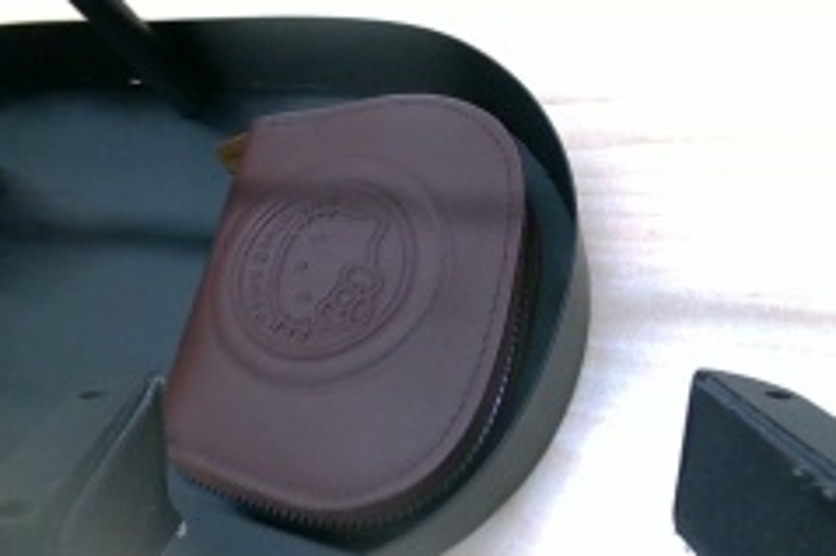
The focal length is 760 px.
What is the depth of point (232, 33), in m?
0.227
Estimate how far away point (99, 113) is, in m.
0.276
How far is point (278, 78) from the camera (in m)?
0.241
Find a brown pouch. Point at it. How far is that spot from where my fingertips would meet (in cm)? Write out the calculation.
Where the fingertips would meet: pixel (415, 414), depth ≈ 11.2 cm
Brown pouch: pixel (358, 316), depth ≈ 18.0 cm
Ahead = object depth − fingertip depth = 18.0 − 11.2 = 6.8 cm
Right of the fingertips ≈ -0.8 cm
Down from the fingertips ≈ -1.9 cm
Distance = √(ahead² + right² + down²) = √(6.8² + (-0.8)² + (-1.9)²) = 7.1 cm
